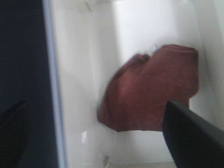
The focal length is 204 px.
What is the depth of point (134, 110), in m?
0.38
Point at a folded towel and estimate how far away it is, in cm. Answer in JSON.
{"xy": [153, 87], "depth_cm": 37.9}
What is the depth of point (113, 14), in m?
0.43
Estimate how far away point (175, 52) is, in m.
0.39
